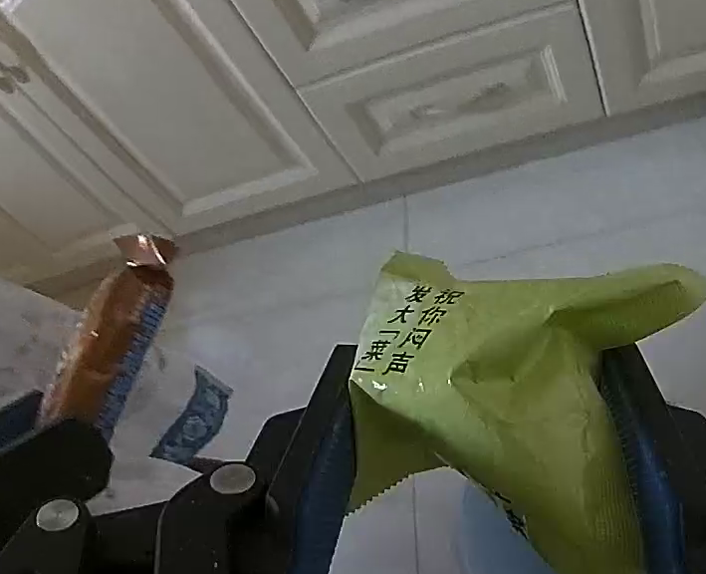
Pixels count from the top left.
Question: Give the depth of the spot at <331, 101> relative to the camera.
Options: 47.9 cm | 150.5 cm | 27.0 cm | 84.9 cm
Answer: 84.9 cm

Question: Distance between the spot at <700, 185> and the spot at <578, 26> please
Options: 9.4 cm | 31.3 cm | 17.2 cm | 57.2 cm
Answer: 31.3 cm

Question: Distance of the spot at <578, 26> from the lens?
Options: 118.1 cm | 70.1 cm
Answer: 70.1 cm

